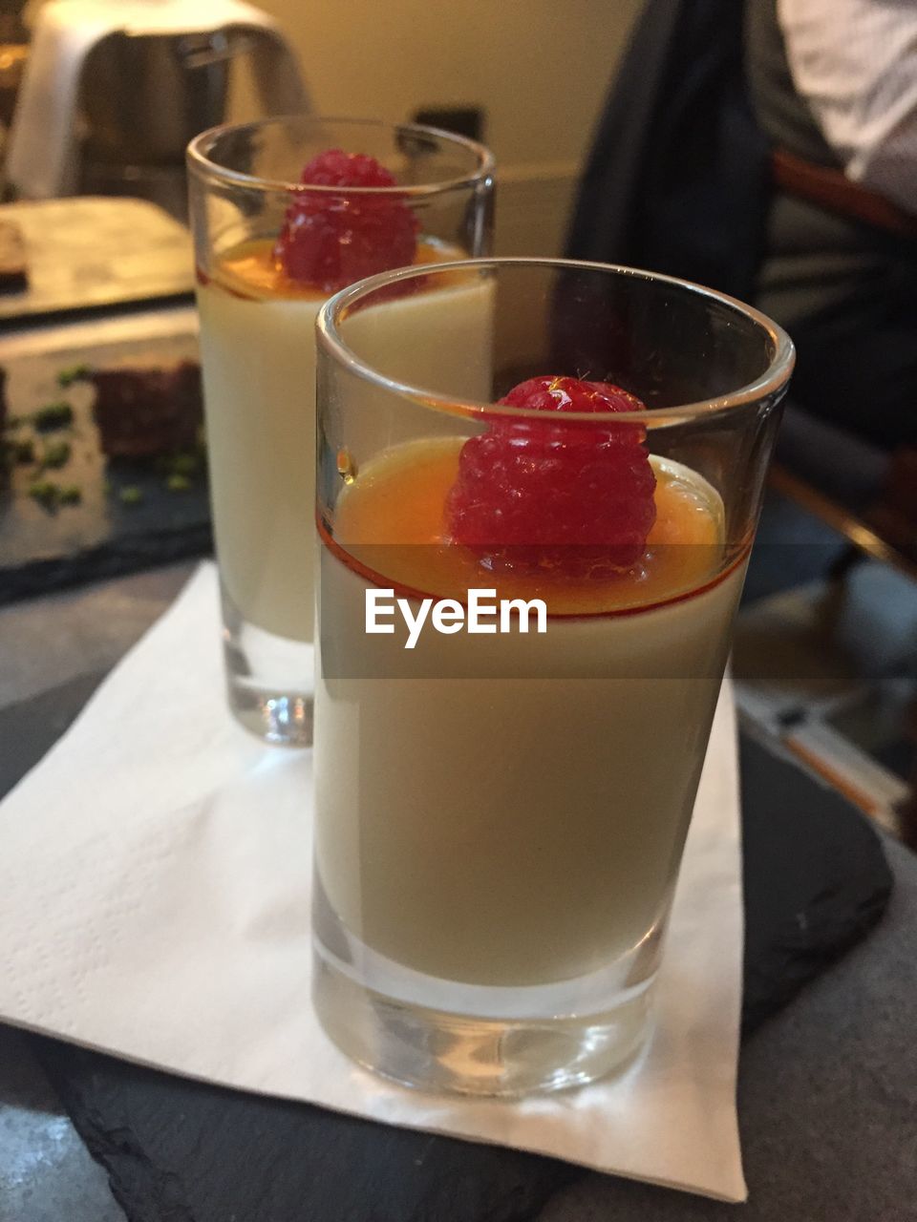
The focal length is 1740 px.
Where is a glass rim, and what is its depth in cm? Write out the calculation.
Position in the image: (518, 413)
Opposite edges: (315, 326), (793, 366)
Size in pixels = sqrt((793 - 315)^2 + (366 - 326)^2) = 480 px
True size ≈ 4.8 cm
Distance from the camera = focal length * true size / size in pixels = 1740 * 4.8 / 480 = 17.4 cm
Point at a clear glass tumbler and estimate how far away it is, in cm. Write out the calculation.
Position in the image: (497, 711)
Opposite edges: (466, 1090), (570, 265)
Size in pixels = sqrt((570 - 466)^2 + (1090 - 265)^2) = 832 px
True size ≈ 8.8 cm
Distance from the camera = focal length * true size / size in pixels = 1740 * 8.8 / 832 = 18.4 cm
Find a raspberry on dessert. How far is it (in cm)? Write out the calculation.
Position in the image: (557, 483)
Opposite edges: (451, 537), (645, 434)
Size in pixels = sqrt((645 - 451)^2 + (537 - 434)^2) = 220 px
True size ≈ 2.2 cm
Distance from the camera = focal length * true size / size in pixels = 1740 * 2.2 / 220 = 17.4 cm
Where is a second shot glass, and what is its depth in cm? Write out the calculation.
Position in the image: (276, 351)
Opposite edges: (237, 718), (340, 121)
Size in pixels = sqrt((340 - 237)^2 + (718 - 121)^2) = 606 px
True size ≈ 8.3 cm
Distance from the camera = focal length * true size / size in pixels = 1740 * 8.3 / 606 = 23.8 cm
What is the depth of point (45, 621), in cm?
28.6
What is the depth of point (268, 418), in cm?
23.6
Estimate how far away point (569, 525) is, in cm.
17.2
